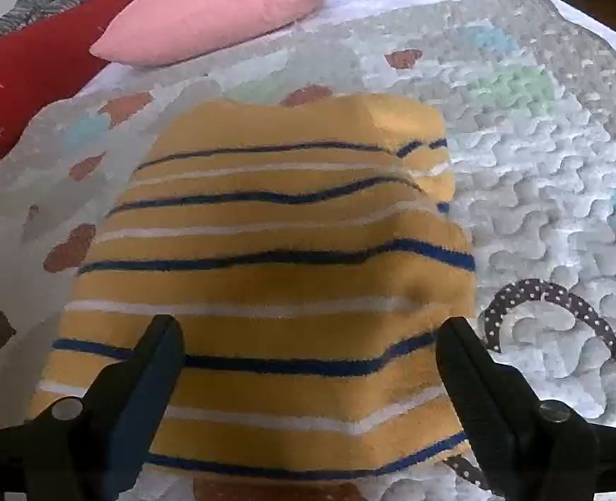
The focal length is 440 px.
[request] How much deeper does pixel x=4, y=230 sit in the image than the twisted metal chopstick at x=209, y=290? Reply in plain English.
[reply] No twisted metal chopstick in view, so I can't say.
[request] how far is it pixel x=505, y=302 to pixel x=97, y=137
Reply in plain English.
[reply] About 53.8 cm, straight-line.
